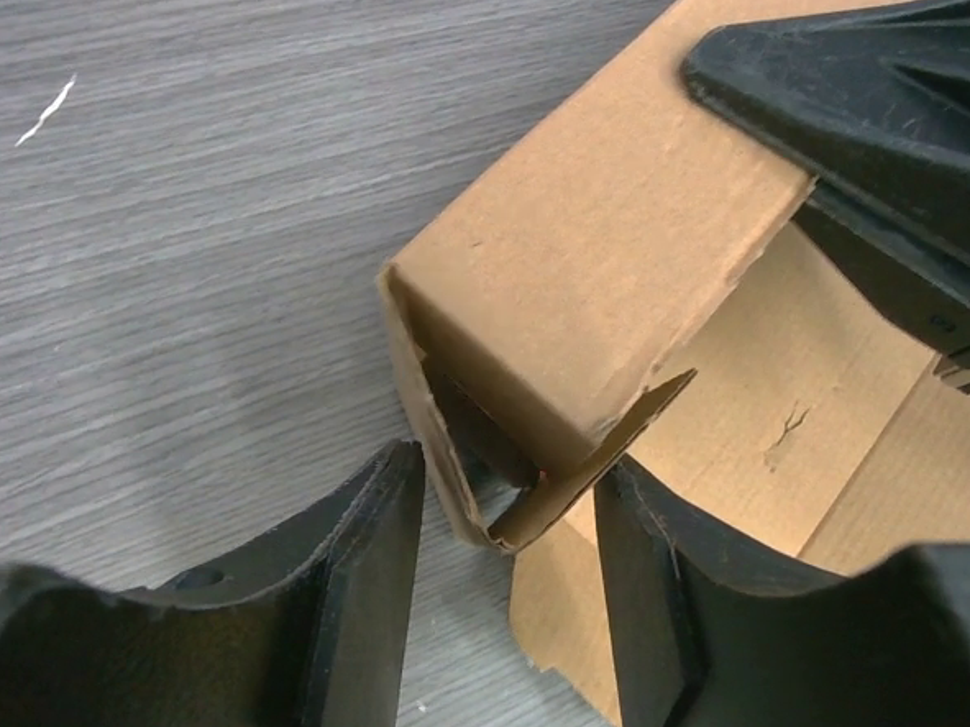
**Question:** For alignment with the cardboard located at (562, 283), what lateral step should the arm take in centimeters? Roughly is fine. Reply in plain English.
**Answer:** Measured sideways from the fingers, the position of the cardboard located at (562, 283) is 1 cm to the right.

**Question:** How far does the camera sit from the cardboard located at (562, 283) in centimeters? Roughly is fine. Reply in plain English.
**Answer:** The camera sees the cardboard located at (562, 283) at a depth of 12 cm.

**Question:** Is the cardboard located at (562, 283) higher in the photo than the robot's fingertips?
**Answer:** Yes.

